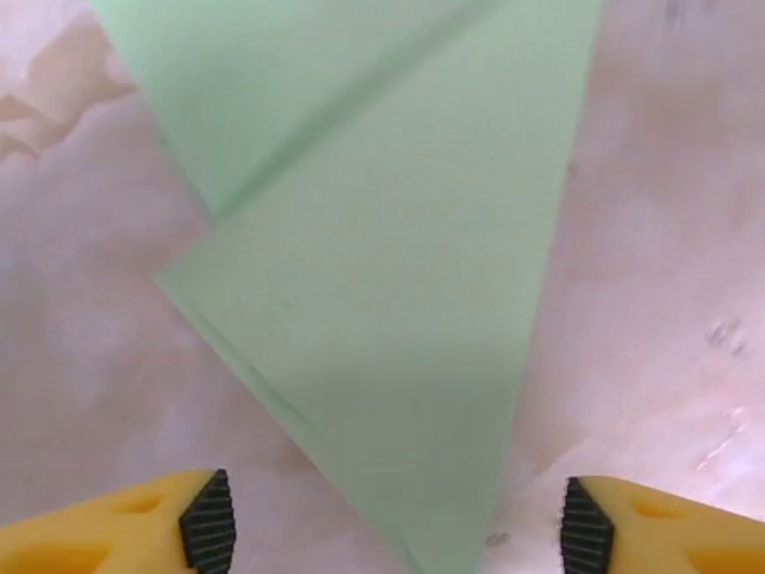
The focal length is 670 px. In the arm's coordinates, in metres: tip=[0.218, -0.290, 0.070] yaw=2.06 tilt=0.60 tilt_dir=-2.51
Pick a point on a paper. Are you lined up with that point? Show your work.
Paper: at (356, 33)
Where the gripper would land if lowered vertically: (421, 448)
Gap right in the picture ≈ -0.017 m
Gap up in the picture ≈ 0.102 m
Picture right, in the arm's axes = (cos(yaw), sin(yaw)) = (cos(2.06), sin(2.06)) = (-0.470, 0.883)
Picture up, in the arm's axes = (-sin(yaw), cos(yaw)) = (-0.883, -0.470)
Move = gap right × picture right + gap up × picture up = -0.017 × (-0.470, 0.883) + 0.102 × (-0.883, -0.470) = (-0.082, -0.063) m
Target = tip + move = (0.218, -0.290) + (-0.082, -0.063) = (0.136, -0.353) m
Distance to move = √((-0.082)² + (-0.063)²) = 0.103 m
Lined up (within 0.02 m)? 0.103 ≥ 0.02, so no
